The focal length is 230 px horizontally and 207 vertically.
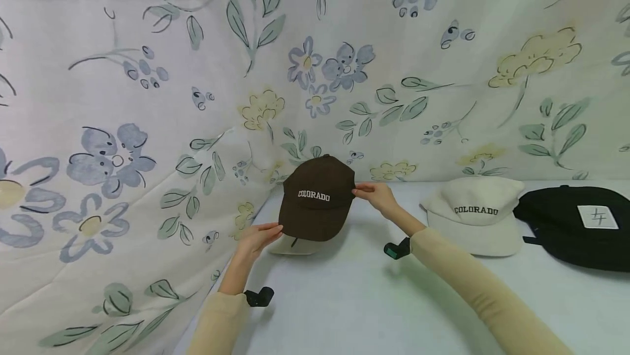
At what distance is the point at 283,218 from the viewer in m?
0.538

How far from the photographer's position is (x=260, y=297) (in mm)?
428

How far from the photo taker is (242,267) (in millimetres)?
421

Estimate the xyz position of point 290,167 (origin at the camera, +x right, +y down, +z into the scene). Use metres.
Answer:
(-0.083, -0.038, 0.766)

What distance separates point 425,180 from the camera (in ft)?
2.296

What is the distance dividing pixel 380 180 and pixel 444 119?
0.270m

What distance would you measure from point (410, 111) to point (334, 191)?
0.926ft

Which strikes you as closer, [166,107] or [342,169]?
[166,107]

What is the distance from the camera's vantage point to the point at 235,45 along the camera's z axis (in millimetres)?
478

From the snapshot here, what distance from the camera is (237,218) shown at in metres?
0.621

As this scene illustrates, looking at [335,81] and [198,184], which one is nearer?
[198,184]

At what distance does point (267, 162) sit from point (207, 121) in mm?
218

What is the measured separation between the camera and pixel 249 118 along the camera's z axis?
23.20 inches

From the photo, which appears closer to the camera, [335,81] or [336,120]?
[335,81]

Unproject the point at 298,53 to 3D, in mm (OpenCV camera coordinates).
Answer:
(-40, -312, 522)

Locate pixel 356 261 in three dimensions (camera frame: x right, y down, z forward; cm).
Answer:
(9.4, 21.5, 52.9)

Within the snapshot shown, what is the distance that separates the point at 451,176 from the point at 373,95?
35.2cm

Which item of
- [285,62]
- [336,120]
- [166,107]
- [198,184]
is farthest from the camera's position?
[336,120]

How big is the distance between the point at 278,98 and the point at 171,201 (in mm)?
345

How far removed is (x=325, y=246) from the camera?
1.910 feet

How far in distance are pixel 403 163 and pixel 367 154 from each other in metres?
0.109

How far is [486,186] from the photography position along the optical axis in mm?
526

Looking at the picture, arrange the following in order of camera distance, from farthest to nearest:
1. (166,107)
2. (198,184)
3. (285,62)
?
(285,62) > (198,184) > (166,107)
